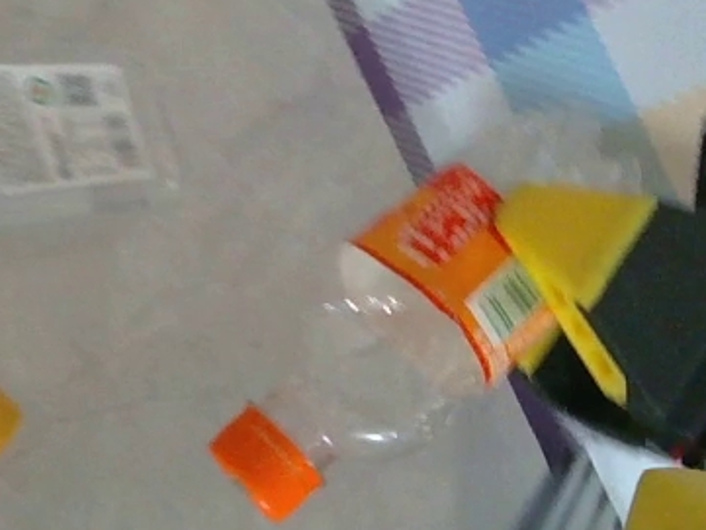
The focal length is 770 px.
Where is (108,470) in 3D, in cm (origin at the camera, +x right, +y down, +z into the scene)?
(-11.4, 9.7, 35.2)

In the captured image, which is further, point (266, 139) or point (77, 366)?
point (266, 139)

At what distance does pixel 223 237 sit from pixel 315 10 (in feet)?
0.858

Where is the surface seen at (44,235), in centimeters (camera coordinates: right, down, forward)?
(-15.1, -1.4, 36.0)

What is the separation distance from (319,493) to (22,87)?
28.4 centimetres

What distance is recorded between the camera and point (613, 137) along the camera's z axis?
651 mm

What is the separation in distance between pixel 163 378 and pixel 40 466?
84 millimetres

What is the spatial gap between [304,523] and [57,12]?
1.056 feet

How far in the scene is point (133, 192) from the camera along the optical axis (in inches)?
13.68

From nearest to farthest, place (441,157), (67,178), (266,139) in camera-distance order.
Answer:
(67,178)
(266,139)
(441,157)

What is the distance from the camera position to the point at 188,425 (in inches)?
15.67

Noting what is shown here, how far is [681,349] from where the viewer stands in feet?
0.702

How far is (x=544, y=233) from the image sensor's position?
8.90 inches

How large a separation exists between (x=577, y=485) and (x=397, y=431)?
1.791 ft

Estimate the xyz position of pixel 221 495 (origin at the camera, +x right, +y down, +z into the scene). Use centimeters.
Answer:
(-6.9, 12.1, 40.2)

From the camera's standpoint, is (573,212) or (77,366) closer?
(573,212)

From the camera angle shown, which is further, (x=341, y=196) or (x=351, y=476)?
(x=341, y=196)

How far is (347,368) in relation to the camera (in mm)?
225

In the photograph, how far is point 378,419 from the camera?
224 mm

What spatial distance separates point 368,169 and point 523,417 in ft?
0.820

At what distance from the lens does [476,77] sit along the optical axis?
27.02 inches

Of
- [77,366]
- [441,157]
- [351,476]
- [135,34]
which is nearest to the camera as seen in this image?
[77,366]

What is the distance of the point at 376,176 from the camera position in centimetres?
62.1
